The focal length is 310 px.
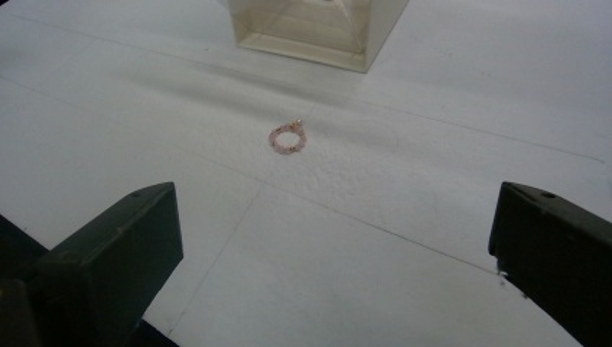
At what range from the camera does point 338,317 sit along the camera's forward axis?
0.168 meters

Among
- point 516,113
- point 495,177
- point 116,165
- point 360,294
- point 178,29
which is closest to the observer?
point 360,294

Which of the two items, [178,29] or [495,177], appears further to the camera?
[178,29]

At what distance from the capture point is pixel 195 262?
0.199 meters

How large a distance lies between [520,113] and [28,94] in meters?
0.461

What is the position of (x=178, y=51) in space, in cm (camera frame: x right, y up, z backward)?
(-13.3, 12.7, -32.6)

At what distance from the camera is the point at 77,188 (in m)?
0.250

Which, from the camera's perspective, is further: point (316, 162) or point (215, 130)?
point (215, 130)

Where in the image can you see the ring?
(286, 138)

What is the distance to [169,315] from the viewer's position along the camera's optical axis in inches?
7.22

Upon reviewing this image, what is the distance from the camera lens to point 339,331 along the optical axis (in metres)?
0.164

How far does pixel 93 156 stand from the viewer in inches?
10.45

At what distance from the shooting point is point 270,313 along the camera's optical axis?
17.5 centimetres

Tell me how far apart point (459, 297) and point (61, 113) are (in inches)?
14.62

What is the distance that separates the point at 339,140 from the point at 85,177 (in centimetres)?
20.8

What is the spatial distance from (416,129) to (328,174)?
0.071 meters

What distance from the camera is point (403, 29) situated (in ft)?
0.932

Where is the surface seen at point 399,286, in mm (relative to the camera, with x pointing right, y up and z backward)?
(51, -62, -171)
